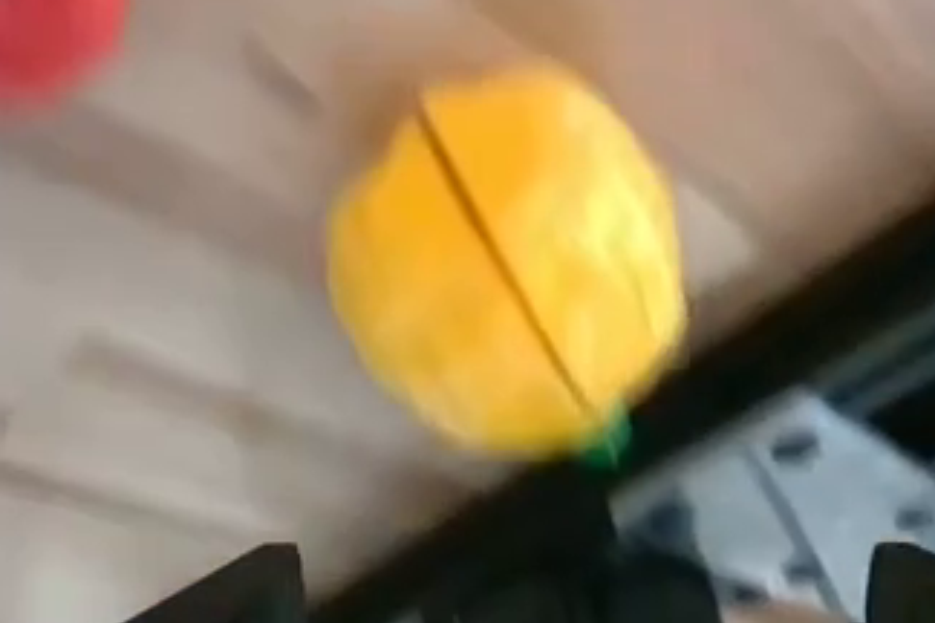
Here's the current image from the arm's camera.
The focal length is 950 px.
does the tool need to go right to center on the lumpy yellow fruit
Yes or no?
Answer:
No
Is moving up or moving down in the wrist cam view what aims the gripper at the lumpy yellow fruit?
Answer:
up
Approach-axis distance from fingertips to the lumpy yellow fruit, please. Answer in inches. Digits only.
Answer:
0.5
